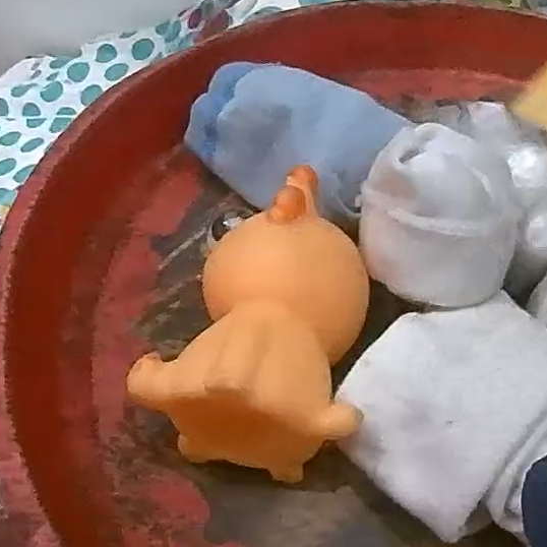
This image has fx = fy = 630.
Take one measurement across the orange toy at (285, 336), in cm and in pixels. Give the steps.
Physical span ≈ 6.8 cm
Opposite edges: (178, 439), (362, 262)
Apparent span = √((362 - 178)² + (439 - 262)²) = 255 px
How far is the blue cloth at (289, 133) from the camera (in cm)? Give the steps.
Physical span ≈ 5.3 cm
Opposite edges: (252, 204), (320, 77)
Apparent span = √((320 - 252)² + (204 - 77)²) = 144 px
Depth = focal length · physical span / apparent span = 630 · 5.3 / 144 = 23.2 cm
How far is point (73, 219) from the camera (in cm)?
22.3
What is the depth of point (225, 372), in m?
0.138
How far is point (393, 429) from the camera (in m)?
0.145
